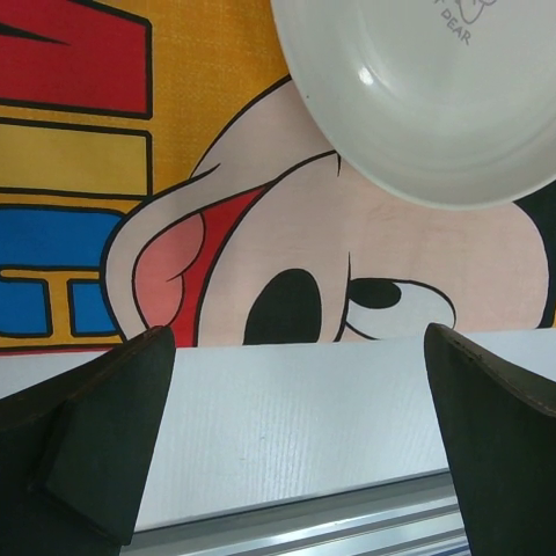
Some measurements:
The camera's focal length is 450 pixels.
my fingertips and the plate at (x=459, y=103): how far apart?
143 millimeters
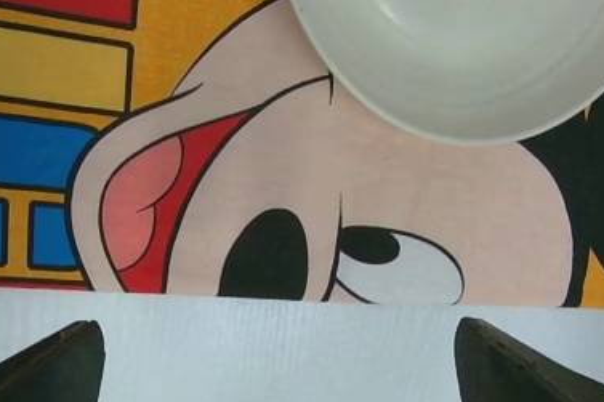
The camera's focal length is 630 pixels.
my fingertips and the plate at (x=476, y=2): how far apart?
197 millimeters
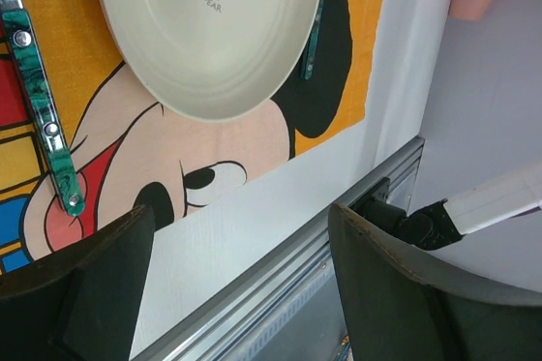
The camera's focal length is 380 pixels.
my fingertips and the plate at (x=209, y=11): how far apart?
164 millimeters
